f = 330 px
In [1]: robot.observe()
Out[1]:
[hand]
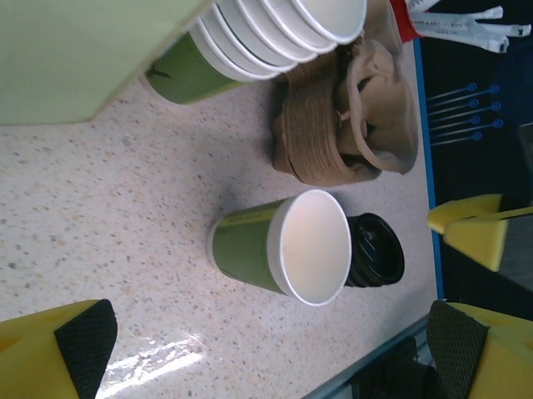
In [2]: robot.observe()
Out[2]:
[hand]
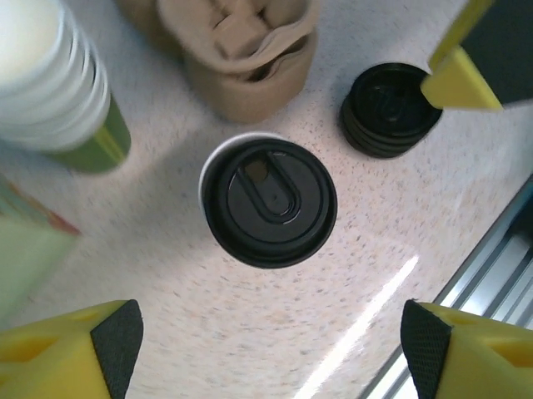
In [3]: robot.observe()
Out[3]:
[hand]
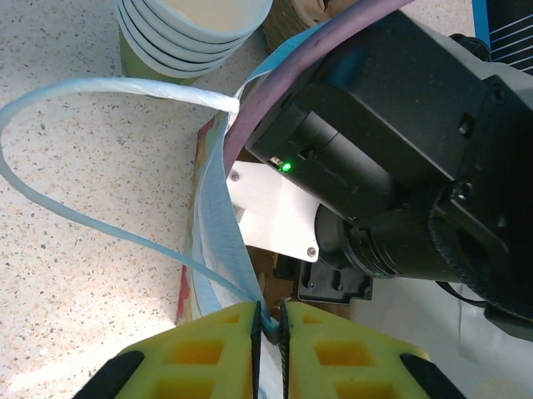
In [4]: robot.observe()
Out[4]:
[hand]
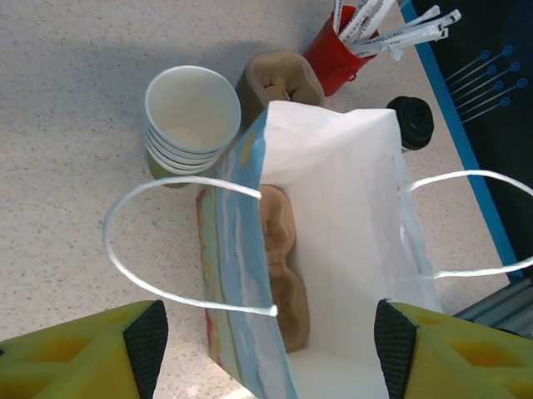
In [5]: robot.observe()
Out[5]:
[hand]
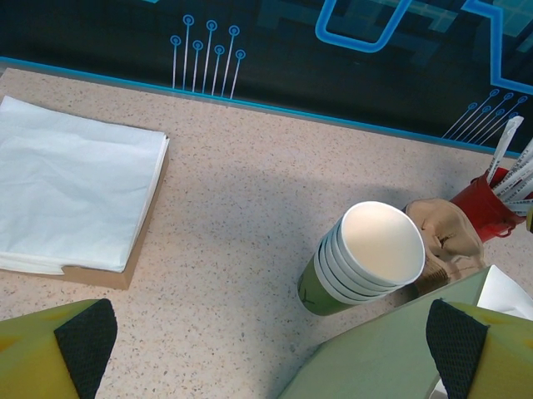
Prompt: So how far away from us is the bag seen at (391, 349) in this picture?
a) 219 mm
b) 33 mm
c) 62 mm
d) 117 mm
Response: a) 219 mm

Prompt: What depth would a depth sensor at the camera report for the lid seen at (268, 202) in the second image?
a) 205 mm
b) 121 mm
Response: a) 205 mm

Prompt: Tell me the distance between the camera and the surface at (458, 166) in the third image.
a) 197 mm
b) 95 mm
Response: b) 95 mm

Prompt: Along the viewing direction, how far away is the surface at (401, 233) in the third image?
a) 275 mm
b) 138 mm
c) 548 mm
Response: b) 138 mm

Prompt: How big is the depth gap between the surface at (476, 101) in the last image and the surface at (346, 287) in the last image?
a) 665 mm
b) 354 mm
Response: b) 354 mm

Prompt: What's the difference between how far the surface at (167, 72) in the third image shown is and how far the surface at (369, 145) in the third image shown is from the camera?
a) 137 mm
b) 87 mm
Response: a) 137 mm

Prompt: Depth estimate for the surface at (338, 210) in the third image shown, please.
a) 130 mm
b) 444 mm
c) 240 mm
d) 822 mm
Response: a) 130 mm

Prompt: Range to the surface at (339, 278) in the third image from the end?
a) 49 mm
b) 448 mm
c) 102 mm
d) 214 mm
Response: d) 214 mm

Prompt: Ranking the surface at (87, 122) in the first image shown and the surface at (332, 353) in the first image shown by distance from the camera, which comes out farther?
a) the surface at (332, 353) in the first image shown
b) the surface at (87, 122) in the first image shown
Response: a) the surface at (332, 353) in the first image shown

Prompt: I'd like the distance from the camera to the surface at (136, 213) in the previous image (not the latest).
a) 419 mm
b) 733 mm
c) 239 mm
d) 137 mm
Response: a) 419 mm

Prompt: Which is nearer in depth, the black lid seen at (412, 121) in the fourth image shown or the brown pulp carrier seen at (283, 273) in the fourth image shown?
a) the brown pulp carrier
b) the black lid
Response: a) the brown pulp carrier

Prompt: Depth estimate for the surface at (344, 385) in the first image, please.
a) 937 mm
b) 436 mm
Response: b) 436 mm

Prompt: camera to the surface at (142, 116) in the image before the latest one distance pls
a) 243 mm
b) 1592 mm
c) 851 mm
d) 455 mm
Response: d) 455 mm

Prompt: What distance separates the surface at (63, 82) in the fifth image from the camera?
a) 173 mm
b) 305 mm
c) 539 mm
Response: c) 539 mm

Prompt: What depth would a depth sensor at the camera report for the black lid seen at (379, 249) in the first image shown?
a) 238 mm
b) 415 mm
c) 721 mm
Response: b) 415 mm

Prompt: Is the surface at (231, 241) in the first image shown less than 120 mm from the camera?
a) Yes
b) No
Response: b) No

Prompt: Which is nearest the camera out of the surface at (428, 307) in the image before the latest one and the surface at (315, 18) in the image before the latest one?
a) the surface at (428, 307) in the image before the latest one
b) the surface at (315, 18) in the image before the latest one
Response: a) the surface at (428, 307) in the image before the latest one

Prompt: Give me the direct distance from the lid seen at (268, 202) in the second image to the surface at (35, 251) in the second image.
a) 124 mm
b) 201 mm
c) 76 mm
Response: b) 201 mm

